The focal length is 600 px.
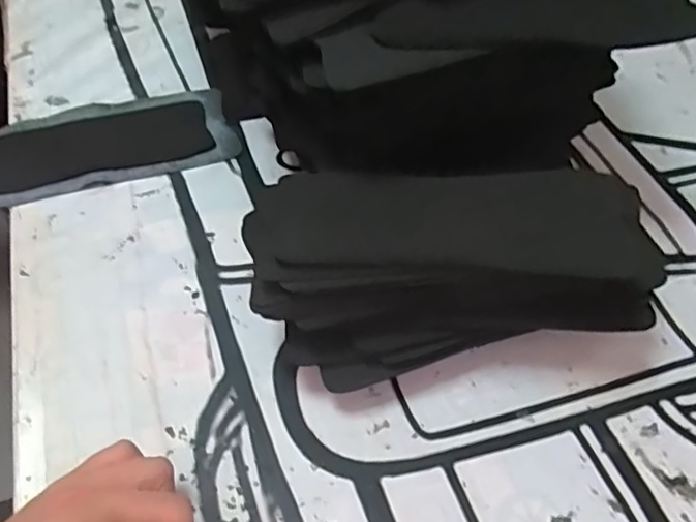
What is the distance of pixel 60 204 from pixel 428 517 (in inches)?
14.04

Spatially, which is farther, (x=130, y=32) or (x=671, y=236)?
(x=130, y=32)

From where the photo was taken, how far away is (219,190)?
0.494 metres

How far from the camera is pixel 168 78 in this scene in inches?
22.38

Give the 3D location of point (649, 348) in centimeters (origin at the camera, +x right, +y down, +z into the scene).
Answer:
(19.8, 6.0, 43.7)

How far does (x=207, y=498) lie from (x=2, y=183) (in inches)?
12.37

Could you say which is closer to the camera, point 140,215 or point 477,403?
point 477,403

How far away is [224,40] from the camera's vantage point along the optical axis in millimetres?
531

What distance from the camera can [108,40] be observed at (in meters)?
0.598

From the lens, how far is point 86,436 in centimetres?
34.8

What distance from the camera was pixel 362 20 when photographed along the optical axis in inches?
13.78

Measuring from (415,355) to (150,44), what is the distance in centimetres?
44.7

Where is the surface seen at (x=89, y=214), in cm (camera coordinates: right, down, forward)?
(-20.7, -3.8, 45.6)

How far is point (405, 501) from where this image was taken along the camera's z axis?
1.146 ft

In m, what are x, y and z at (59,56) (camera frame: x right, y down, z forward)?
(-0.288, -0.205, 0.574)

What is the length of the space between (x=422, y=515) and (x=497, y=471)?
0.055m

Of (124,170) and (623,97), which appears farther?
(623,97)

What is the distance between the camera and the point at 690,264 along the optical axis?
487 mm

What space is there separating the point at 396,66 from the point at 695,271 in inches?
11.49

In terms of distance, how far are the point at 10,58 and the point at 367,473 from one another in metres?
0.536

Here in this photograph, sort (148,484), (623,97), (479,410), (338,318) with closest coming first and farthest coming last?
(148,484) → (338,318) → (479,410) → (623,97)

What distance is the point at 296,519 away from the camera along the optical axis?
335mm

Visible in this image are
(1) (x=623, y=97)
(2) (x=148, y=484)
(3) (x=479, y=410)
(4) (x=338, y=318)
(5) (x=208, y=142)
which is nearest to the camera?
(2) (x=148, y=484)
